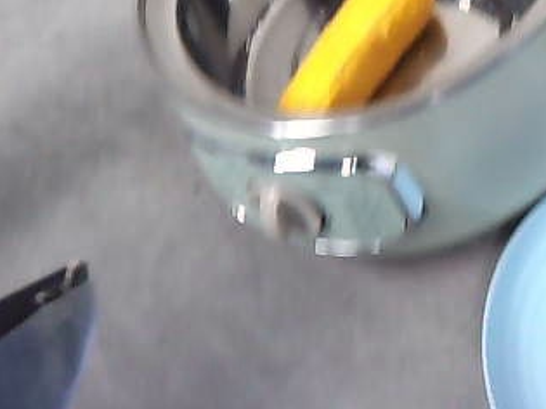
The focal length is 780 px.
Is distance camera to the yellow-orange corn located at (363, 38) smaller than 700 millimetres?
Yes
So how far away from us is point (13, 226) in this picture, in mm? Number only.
546
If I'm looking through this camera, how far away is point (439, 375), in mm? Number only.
391
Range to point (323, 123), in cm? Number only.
32.7
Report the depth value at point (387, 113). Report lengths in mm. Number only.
316
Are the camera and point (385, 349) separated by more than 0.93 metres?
No
